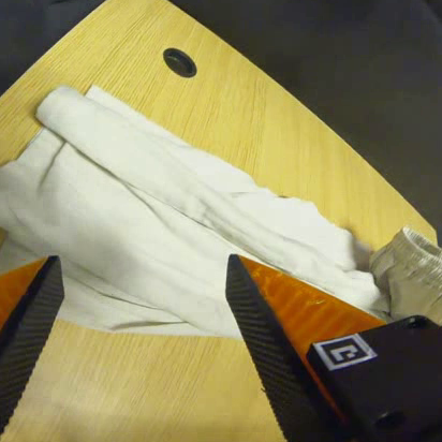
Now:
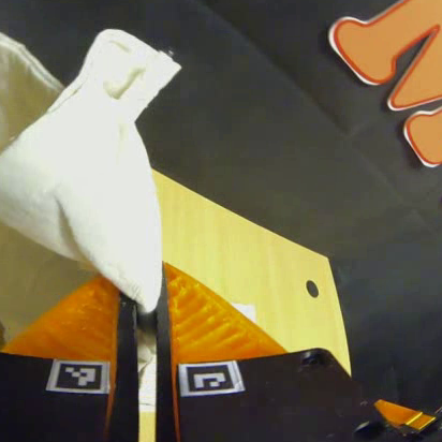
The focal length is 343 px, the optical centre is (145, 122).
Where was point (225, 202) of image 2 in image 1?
[388, 165]
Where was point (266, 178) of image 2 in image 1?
[428, 147]
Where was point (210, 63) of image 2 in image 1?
[419, 50]
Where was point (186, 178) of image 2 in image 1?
[366, 141]
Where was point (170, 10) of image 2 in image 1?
[405, 3]
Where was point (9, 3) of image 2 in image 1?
out of view
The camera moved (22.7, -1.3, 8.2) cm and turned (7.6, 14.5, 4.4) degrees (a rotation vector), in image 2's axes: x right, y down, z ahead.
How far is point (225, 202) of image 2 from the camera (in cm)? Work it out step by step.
In image 1: (388, 165)
Lens distortion: too large to triangulate
Depth by eye ≈ 65.0 cm
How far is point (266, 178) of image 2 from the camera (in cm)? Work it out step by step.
In image 1: (428, 147)
Lens distortion: too large to triangulate
Depth by eye ≈ 57.4 cm
